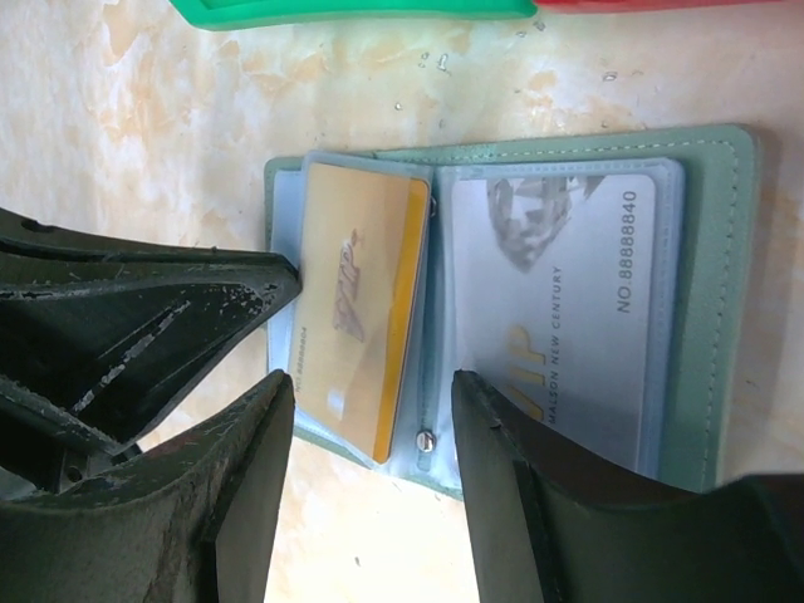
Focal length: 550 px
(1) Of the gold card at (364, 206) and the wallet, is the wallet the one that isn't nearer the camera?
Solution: no
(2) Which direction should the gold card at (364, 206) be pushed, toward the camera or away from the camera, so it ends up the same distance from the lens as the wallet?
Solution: toward the camera
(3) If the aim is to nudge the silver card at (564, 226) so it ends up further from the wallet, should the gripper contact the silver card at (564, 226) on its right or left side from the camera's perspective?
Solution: right
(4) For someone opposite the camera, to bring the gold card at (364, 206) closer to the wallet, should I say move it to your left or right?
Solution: left
